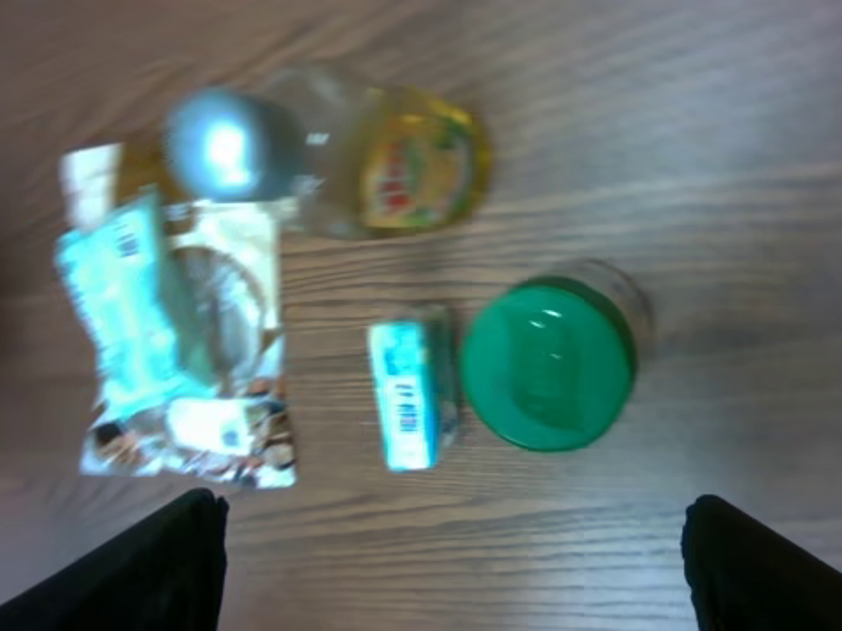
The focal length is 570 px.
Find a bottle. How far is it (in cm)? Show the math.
Location: (353, 146)
Opposite edges: (305, 230), (352, 74)
Apparent span = √((352 - 305)² + (230 - 74)²) = 163 px
Real span ≈ 5.5 cm
Distance from the camera = focal length · real span / apparent span = 570 · 5.5 / 163 = 19.2 cm
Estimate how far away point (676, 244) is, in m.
0.266
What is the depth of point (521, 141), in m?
0.284
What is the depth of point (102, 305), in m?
0.341
